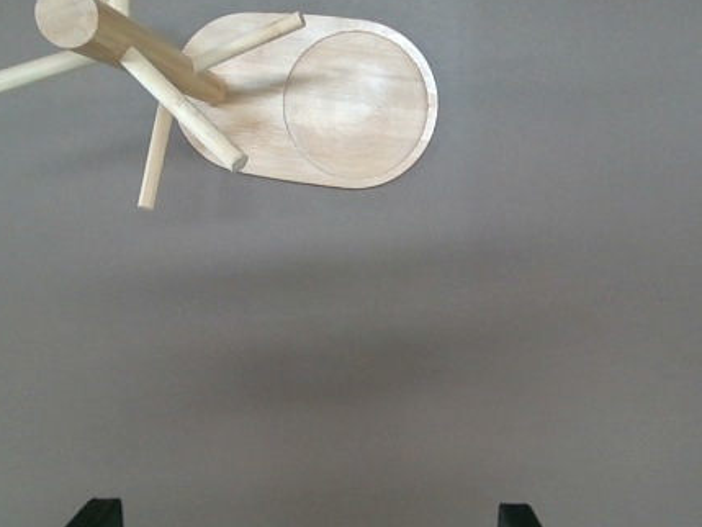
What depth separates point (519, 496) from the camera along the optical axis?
59.5 cm

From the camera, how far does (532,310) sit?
565 millimetres

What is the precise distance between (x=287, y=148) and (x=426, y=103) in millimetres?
121

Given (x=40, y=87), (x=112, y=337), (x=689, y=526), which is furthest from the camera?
(x=689, y=526)

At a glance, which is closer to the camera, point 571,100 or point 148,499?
point 571,100

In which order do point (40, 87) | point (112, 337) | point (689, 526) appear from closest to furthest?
point (40, 87) < point (112, 337) < point (689, 526)

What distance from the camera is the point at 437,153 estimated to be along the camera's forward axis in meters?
0.540

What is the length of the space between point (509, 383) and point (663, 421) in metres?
0.152

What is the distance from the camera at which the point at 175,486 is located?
586 mm

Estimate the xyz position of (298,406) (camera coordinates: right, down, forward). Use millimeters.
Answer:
(-48, 130, 575)

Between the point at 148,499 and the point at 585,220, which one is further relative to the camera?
the point at 148,499

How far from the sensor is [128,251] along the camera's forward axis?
54.9cm

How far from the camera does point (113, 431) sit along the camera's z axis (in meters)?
0.576

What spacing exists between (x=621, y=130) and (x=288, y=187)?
288 mm

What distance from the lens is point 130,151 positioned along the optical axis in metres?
0.535

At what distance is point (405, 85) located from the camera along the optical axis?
52.5 cm

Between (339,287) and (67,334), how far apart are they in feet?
0.803

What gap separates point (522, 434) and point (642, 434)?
4.46 inches

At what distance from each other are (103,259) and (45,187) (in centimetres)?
7.7

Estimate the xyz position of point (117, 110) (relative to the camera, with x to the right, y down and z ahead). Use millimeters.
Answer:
(-195, -128, 530)

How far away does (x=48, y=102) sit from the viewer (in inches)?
20.78

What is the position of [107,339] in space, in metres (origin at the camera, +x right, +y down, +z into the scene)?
(-0.216, 0.068, 0.562)
